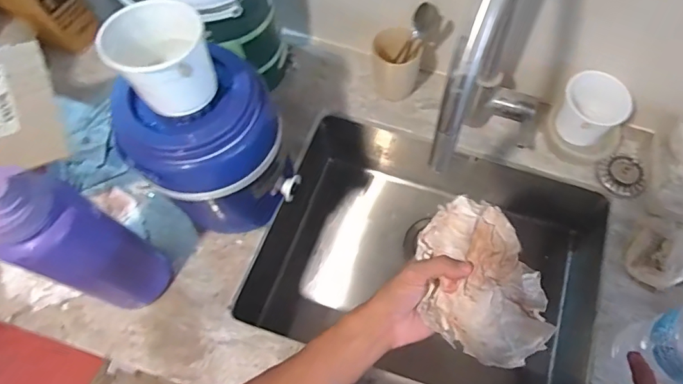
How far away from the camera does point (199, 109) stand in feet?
1.709

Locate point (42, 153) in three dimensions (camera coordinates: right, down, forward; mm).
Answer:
(-305, -39, 528)

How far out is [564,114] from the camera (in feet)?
2.309

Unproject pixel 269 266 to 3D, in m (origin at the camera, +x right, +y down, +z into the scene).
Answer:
(-0.128, 0.137, 0.878)

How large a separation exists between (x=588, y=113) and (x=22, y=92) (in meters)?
0.720

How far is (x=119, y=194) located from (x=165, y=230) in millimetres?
88

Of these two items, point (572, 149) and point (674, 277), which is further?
point (572, 149)

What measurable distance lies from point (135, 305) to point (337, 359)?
324mm

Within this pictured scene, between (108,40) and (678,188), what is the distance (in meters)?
0.735

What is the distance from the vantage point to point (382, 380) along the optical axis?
601 mm

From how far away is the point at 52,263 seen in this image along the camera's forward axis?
495mm

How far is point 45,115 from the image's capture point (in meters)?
0.545

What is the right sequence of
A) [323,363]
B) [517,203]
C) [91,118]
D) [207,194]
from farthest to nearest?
[517,203] → [91,118] → [207,194] → [323,363]

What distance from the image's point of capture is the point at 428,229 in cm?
51.4

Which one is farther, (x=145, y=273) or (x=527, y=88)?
(x=527, y=88)

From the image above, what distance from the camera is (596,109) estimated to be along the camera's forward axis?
643 mm

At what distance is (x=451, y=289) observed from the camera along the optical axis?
47.1 cm

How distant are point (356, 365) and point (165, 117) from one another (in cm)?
33.0

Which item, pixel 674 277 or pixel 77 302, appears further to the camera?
pixel 77 302

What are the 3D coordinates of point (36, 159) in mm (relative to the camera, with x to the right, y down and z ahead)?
(-310, -33, 526)

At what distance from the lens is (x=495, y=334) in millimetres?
445

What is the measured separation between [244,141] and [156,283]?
256 mm

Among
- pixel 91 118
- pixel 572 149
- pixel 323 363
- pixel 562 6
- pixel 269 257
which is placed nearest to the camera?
pixel 323 363
